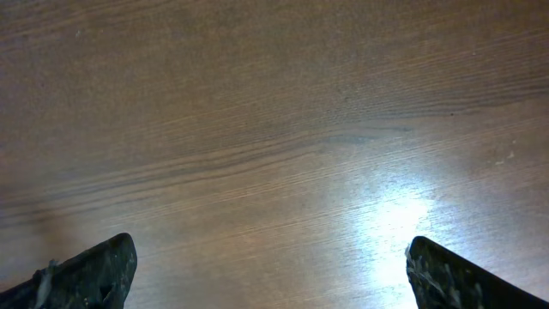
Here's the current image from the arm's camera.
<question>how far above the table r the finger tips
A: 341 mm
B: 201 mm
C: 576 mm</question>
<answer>B: 201 mm</answer>
